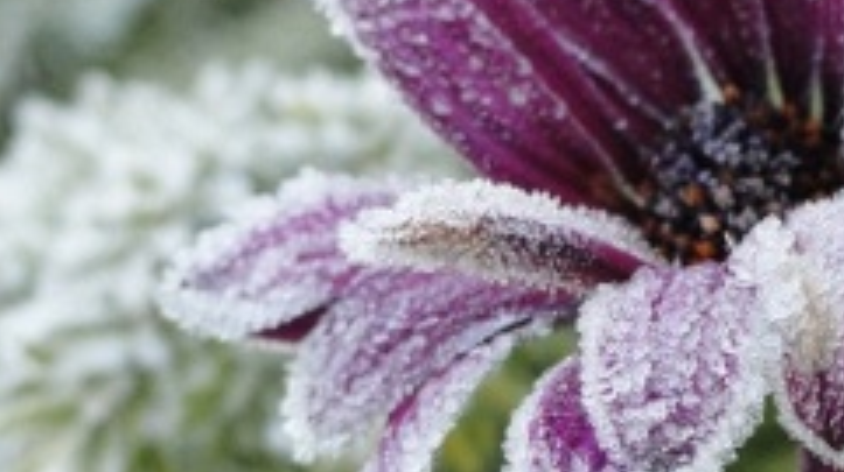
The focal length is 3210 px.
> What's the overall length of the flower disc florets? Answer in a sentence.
Taking its longest dimension, the flower disc florets measure about 1.1 cm.
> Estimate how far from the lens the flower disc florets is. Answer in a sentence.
From the look of it, the flower disc florets are 17.4 cm from the camera.
